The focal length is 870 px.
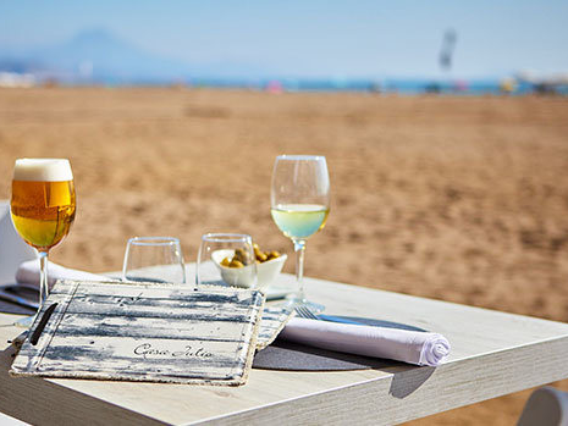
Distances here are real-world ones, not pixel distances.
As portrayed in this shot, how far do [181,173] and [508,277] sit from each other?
20.4 ft

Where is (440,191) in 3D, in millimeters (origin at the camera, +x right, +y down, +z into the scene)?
(1948, -274, 10992)

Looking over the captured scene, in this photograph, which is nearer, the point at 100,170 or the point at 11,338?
the point at 11,338

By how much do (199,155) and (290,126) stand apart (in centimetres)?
611

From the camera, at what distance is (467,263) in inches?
279

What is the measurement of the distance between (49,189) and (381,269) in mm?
5729

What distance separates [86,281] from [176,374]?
23 centimetres

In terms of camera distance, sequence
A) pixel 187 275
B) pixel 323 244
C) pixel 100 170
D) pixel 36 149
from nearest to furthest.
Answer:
pixel 187 275 → pixel 323 244 → pixel 100 170 → pixel 36 149

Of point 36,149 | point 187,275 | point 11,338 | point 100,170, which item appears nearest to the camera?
point 11,338

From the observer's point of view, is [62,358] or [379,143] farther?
[379,143]

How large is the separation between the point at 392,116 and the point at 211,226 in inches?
613

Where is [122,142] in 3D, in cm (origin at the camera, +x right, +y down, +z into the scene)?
(-286, -126, 1538)

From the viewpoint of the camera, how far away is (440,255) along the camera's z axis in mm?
7316

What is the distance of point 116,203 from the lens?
9.40 meters

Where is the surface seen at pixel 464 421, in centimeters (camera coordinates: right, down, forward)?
(72, 83, 352)

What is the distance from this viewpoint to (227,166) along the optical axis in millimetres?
12734

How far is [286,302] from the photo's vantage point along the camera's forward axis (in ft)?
4.48

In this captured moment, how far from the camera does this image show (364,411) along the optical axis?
968mm

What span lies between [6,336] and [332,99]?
33.8 meters

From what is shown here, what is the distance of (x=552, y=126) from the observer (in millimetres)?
20582

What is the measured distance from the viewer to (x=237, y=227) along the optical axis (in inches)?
326

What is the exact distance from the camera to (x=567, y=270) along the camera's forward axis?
6838mm

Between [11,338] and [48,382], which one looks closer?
[48,382]
